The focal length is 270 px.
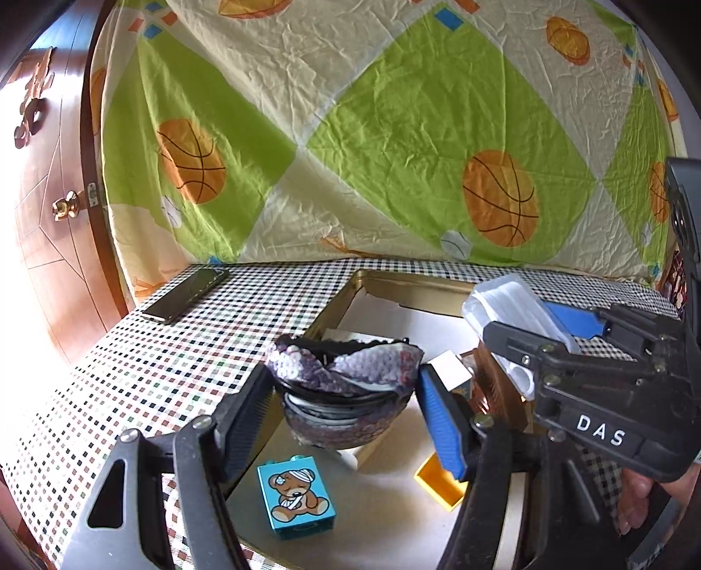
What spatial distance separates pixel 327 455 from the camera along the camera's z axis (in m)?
0.157

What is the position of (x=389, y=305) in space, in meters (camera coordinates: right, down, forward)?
(0.056, 0.007, 0.315)

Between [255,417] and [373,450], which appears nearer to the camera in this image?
[255,417]

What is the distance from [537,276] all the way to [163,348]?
0.608 metres

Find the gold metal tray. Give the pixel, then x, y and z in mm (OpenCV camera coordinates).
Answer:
(373, 281), at (36, -22, 317)

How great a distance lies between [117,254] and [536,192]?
846mm

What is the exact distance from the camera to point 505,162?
1.052ft

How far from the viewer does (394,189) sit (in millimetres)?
376

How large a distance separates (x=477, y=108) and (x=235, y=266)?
0.493 metres

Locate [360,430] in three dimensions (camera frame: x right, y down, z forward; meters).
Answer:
(0.007, 0.051, 0.096)

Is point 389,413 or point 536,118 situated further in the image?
point 536,118

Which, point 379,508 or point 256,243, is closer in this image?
point 379,508

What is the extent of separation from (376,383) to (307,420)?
3.1cm

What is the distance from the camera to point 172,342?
27.2cm

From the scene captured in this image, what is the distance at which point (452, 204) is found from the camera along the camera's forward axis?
0.370 metres

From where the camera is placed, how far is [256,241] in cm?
42.6

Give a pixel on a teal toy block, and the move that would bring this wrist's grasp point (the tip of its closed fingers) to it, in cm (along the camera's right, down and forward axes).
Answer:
(298,500), offset (-2.1, 6.3, -2.8)

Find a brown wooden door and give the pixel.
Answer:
(48, 211)

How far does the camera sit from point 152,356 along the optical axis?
24.8 cm

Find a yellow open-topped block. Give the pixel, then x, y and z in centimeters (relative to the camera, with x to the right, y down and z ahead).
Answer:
(438, 482), at (5.1, 9.7, 11.1)

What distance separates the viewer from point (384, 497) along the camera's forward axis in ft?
0.424
